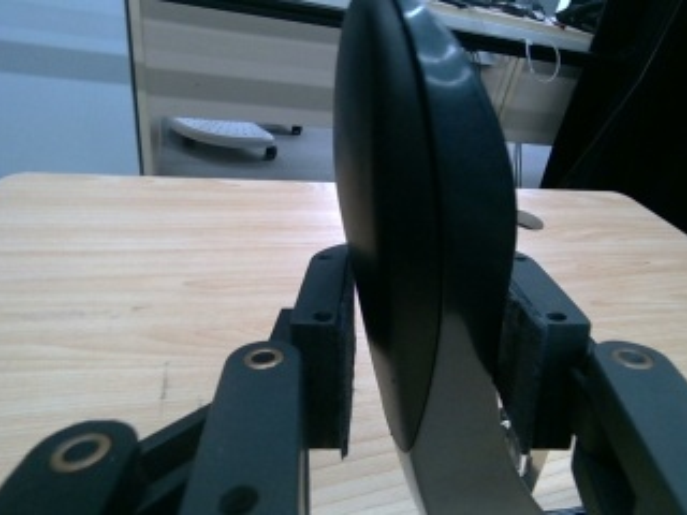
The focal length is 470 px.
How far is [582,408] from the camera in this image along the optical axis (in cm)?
7.0

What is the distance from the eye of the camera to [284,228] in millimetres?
455

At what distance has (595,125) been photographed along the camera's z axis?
1364mm

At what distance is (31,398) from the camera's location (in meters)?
0.27

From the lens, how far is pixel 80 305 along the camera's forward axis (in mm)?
332

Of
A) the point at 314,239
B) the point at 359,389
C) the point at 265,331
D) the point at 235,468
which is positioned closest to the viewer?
the point at 235,468

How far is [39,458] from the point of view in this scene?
55mm

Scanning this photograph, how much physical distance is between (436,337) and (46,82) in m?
1.42

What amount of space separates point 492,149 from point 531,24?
1.39 meters

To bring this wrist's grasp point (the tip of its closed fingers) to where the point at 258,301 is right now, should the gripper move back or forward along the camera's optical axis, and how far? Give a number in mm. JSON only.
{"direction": "forward", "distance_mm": 251}

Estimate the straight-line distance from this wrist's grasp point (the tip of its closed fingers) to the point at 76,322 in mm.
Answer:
284

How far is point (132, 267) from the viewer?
1.228ft

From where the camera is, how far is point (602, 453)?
66 mm

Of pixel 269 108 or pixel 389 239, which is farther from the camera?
pixel 269 108

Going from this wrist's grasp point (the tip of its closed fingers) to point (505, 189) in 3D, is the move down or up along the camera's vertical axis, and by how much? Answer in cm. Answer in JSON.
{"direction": "up", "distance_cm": 1.8}

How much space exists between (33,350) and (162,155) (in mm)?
1677

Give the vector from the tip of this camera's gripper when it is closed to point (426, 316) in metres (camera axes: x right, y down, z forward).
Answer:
(-0.002, 0.002, -0.036)

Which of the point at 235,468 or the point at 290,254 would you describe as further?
the point at 290,254

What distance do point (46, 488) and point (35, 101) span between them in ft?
4.72

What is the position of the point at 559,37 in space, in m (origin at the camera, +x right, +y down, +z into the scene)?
(0.590, -0.602, 1.232)

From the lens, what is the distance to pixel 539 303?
80mm

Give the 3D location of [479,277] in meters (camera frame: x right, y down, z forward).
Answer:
(0.022, 0.003, 0.074)

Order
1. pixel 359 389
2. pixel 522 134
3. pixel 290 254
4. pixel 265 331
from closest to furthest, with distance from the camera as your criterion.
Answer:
pixel 359 389
pixel 265 331
pixel 290 254
pixel 522 134

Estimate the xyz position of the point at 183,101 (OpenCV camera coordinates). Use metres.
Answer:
(-0.469, -0.459, 1.398)

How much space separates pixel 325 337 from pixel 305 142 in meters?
2.19

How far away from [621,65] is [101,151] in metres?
1.48

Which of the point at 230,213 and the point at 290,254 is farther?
the point at 230,213
